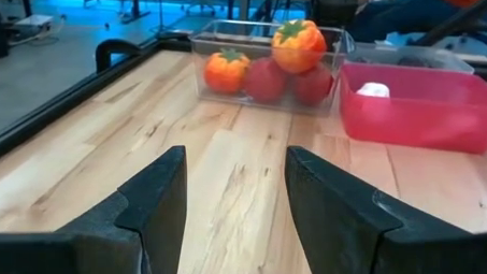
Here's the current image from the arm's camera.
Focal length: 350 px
Q: What does the large red ball at 267,77 measure across in centimetres?
A: ~6.2 cm
Q: Range to the large red ball at 267,77 in centimetres?
A: ~51.6 cm
